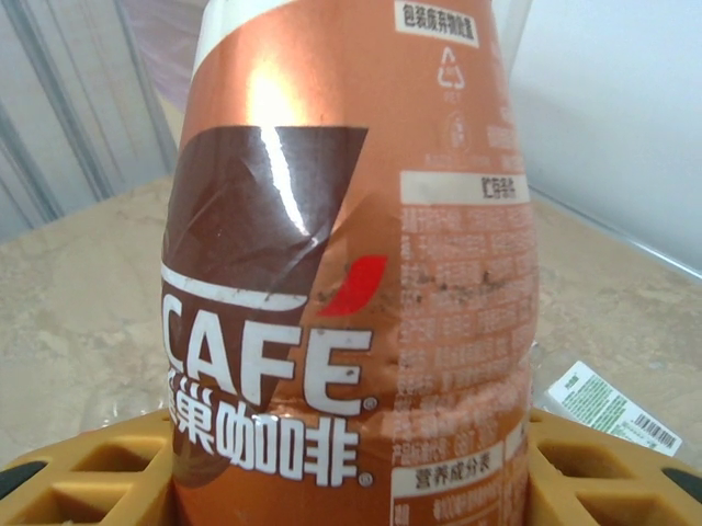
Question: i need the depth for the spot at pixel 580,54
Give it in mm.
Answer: 588

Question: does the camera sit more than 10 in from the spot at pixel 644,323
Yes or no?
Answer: Yes.

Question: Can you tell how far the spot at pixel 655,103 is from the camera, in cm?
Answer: 55

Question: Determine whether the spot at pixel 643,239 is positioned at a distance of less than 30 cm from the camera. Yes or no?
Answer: No.

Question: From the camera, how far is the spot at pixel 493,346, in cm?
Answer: 6

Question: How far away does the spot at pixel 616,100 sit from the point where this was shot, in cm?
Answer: 58

